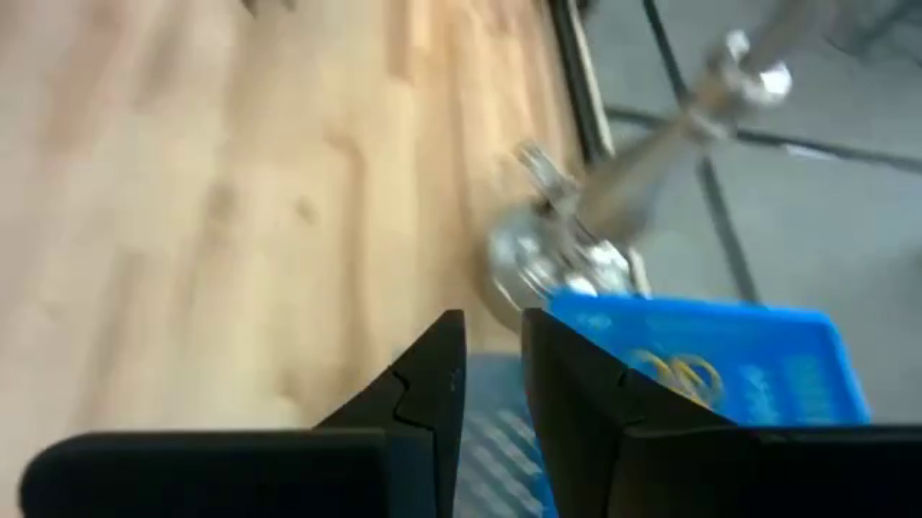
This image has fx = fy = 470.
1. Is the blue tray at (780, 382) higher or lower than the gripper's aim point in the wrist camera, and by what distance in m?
down by 0.091
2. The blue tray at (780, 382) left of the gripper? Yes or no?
no
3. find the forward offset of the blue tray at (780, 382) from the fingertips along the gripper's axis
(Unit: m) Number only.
0.109
